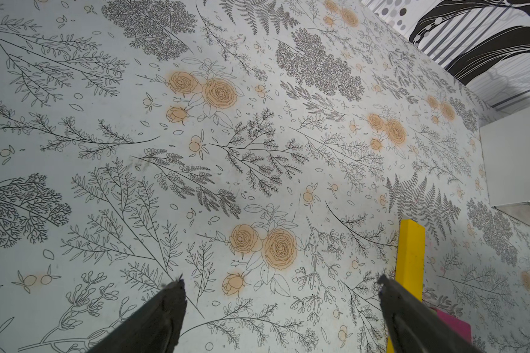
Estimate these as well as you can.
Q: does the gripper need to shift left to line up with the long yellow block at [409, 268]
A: no
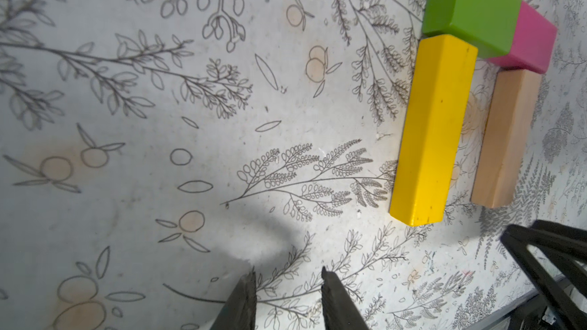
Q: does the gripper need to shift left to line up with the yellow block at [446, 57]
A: no
